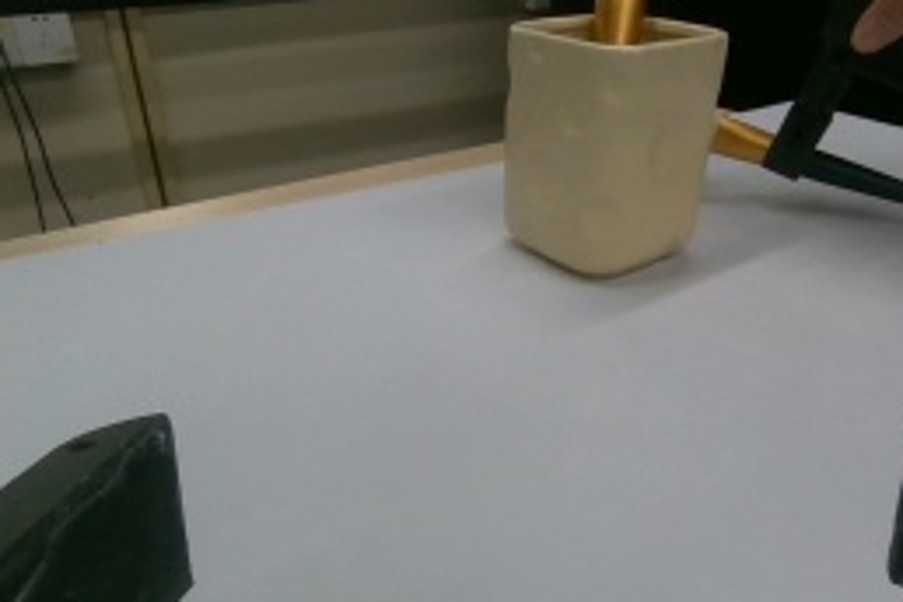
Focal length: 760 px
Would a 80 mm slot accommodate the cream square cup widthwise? no
